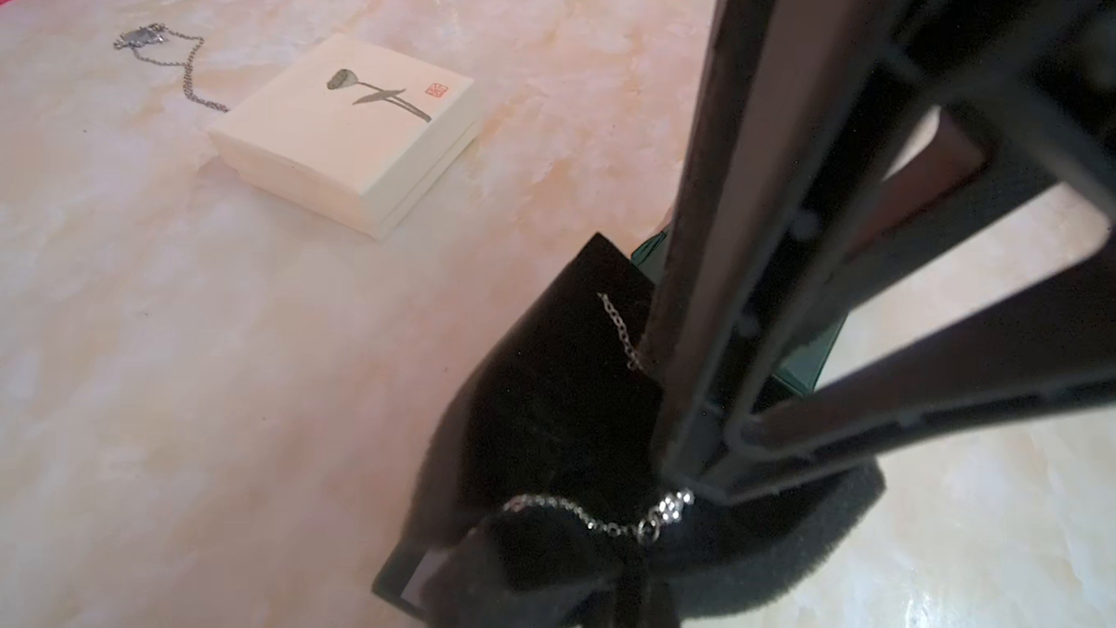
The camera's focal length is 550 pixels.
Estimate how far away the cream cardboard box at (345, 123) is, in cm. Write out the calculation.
Actual size ≈ 9.0 cm
Opposite edges: (309, 208), (379, 47)
Size in the image = √((379 - 309)² + (208 - 47)²) = 176 px
Distance from the camera = focal length × actual size / size in the image = 550 × 9.0 / 176 = 28.1 cm
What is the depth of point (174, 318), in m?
0.23
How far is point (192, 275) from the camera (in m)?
0.25
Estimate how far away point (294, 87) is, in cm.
27.1
